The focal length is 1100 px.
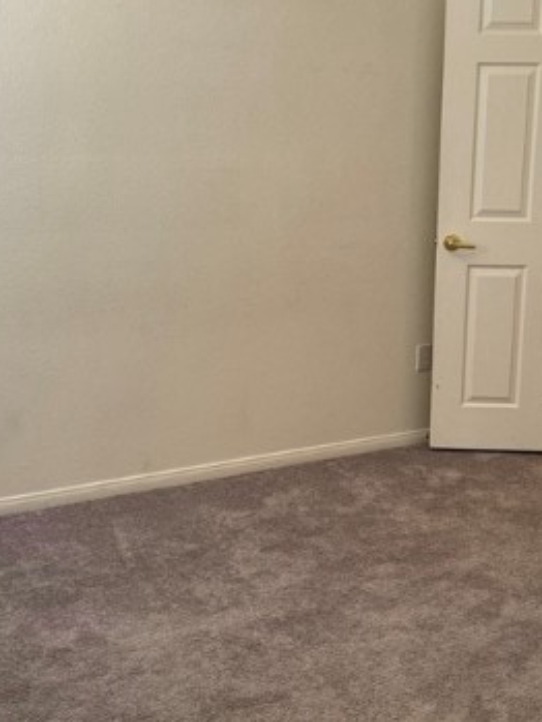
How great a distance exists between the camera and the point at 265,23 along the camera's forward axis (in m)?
3.88

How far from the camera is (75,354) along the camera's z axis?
3.81 meters

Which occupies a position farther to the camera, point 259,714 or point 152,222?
point 152,222

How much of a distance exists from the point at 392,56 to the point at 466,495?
5.44 feet

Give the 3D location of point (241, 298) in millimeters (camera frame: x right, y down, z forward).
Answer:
(-106, -225, 4046)

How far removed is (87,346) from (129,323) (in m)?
0.16

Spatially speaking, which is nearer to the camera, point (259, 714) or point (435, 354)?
point (259, 714)

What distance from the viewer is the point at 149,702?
8.64ft

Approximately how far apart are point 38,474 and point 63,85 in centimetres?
130

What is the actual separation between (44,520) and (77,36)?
1.59 m

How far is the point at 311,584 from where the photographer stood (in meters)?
3.25

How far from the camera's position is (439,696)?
2.62 metres

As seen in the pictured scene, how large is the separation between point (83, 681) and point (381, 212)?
7.31 ft

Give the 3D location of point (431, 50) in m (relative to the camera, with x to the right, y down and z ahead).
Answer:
(0.61, -1.18, 4.20)

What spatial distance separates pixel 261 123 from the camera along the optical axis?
12.9ft

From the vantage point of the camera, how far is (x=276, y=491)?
4.01 metres

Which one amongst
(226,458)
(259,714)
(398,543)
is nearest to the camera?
(259,714)

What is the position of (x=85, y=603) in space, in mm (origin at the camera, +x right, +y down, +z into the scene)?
(-527, 694, 3159)

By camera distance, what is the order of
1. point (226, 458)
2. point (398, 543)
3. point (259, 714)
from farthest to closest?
1. point (226, 458)
2. point (398, 543)
3. point (259, 714)

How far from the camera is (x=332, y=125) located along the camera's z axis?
4.08m

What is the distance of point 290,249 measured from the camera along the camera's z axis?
4095 mm

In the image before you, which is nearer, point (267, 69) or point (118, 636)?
point (118, 636)

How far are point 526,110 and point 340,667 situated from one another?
2.32 metres
